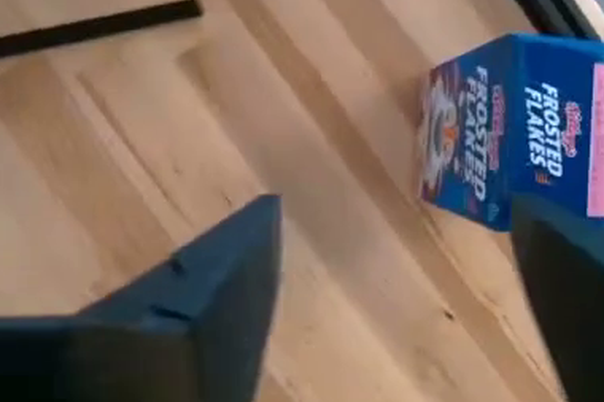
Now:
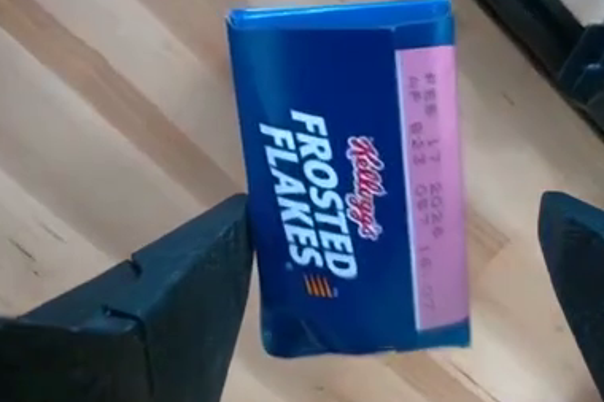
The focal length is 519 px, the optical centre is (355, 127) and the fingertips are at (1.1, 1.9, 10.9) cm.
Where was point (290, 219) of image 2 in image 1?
[533, 138]
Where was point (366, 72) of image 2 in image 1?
[578, 71]
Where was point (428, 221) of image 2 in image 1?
[599, 155]
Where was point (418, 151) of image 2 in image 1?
[599, 117]
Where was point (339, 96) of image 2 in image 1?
[564, 80]
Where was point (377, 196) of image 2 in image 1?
[577, 134]
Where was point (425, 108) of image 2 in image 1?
out of view
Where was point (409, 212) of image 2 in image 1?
[591, 147]
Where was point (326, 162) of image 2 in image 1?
[555, 112]
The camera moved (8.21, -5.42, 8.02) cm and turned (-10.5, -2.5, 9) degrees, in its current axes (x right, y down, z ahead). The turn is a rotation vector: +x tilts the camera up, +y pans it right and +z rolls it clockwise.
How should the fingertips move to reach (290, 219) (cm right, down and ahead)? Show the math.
Same point in image 1: (533, 138)
Lens distortion: small
Corrected for the turn = (533, 138) rotated by (10.5, 2.5, -9) degrees = (554, 11)
Parallax in x = 554 - 290 = 264 px
Pixels from centre = 554 - 355 = 199 px
Depth = (focal length * move right - pixels from centre * move ahead) / parallax = (519 * 8.21 - 199 * 8.02) / 264 = (4260.99 - 1595.98) / 264 = 2665.01 / 264 = 10.1 cm
Right of the camera = (x - centre x) * depth / focal length = (290 - 355) * 10.1 / 519 = -1.3 cm
Down from the camera = (y - centre y) * depth / focal length = (219 - 127) * 10.1 / 519 = 1.8 cm
Offset = (right, down, depth) - fingertips = (-1.3, 1.8, 10.1) - (1.1, 1.9, 10.9) = (-2.4, -0.1, -0.8) cm
Would closing now pinch that exact spot? maybe
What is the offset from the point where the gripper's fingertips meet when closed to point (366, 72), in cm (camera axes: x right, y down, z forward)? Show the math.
Same point in image 1: (578, 71)
Lens distortion: small
Corrected for the turn = (578, 71) rotated by (10.5, 2.5, -9) degrees = (596, -69)
Parallax in x = 596 - 366 = 230 px
Pixels from centre = 596 - 355 = 241 px
Depth = (focal length * move right - pixels from centre * move ahead) / parallax = (519 * 8.21 - 241 * 8.02) / 230 = (4260.99 - 1932.82) / 230 = 2328.17 / 230 = 10.1 cm
Right of the camera = (x - centre x) * depth / focal length = (366 - 355) * 10.1 / 519 = 0.2 cm
Down from the camera = (y - centre y) * depth / focal length = (72 - 127) * 10.1 / 519 = -1.1 cm
Offset = (right, down, depth) - fingertips = (0.2, -1.1, 10.1) - (1.1, 1.9, 10.9) = (-0.9, -3.0, -0.8) cm
Would closing now pinch that exact spot? no
